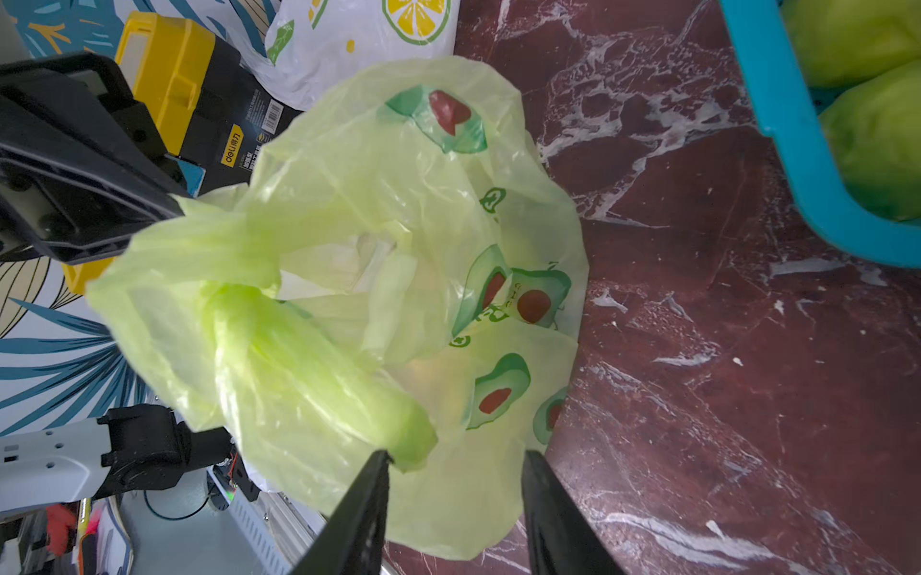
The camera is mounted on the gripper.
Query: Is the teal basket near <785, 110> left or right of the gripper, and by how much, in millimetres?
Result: 138 millimetres right.
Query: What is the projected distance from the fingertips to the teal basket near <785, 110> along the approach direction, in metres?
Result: About 0.090 metres.
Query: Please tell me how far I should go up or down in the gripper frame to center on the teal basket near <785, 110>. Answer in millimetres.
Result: 88 millimetres up.
